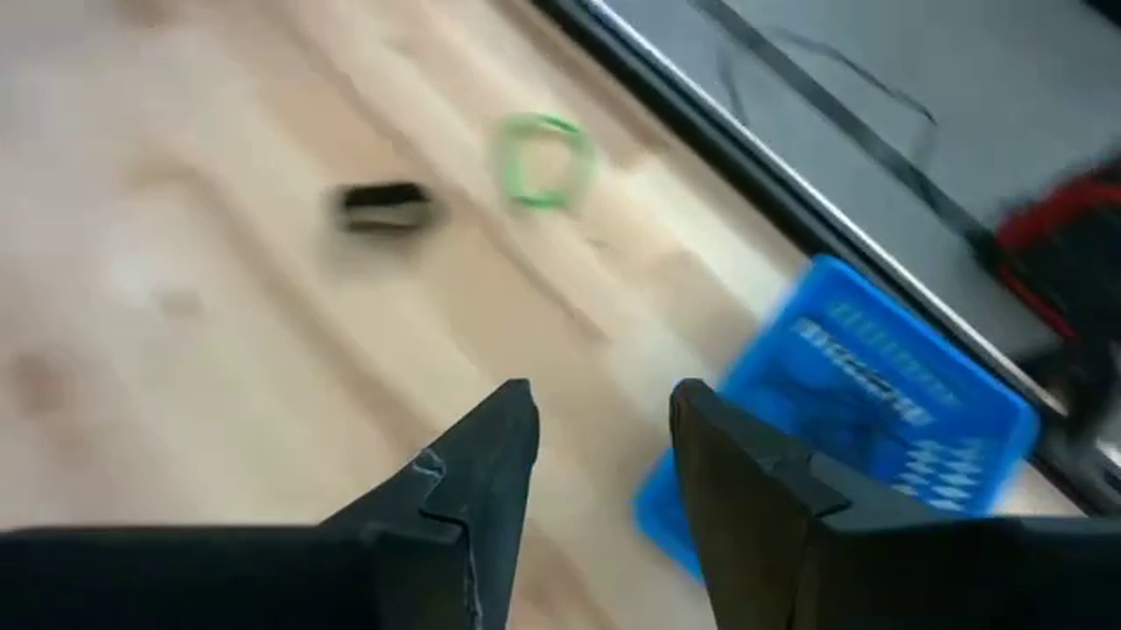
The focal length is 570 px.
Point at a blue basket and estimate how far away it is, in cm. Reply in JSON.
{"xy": [860, 412], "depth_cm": 29.2}
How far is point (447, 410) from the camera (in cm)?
27.4
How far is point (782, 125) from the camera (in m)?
1.48
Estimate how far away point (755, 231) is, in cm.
33.1
